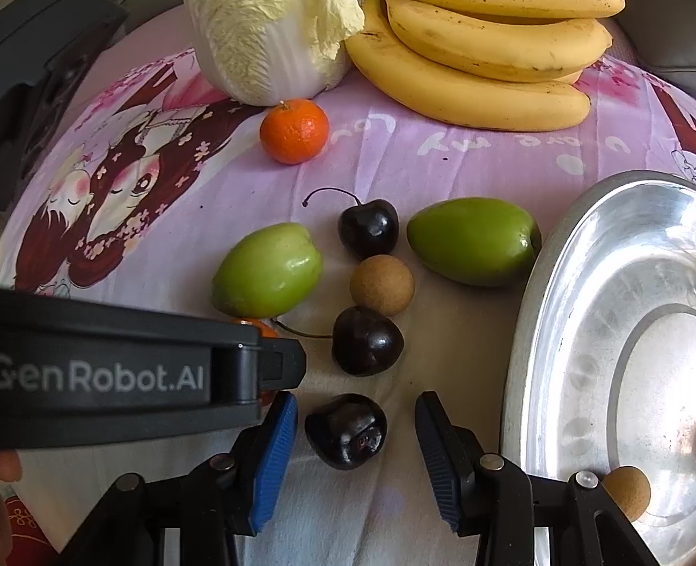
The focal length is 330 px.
Question: i need the depth for the dark glossy cherry at (346, 431)
Answer: Its depth is about 11 cm.

Question: Tell me how far into the scene the round silver metal tray at (551, 342) sits, measured from the camera.
Answer: Approximately 11 cm.

Question: Please tell me the depth of the spot at (340, 441) as seen from the camera.
Answer: About 11 cm.

Question: Calculate the distance from the round silver metal tray at (551, 342) to the spot at (349, 420).
Answer: About 8 cm, straight-line.

Question: Give me the depth of the spot at (349, 420).
Answer: The spot at (349, 420) sits about 11 cm away.

Question: Compare the depth of the spot at (535, 410) and the spot at (606, 218); which is closer to the camera?
Answer: That would be the spot at (535, 410).

Question: Estimate how far from the lens the spot at (537, 317) is.
Answer: It's 10 cm away.

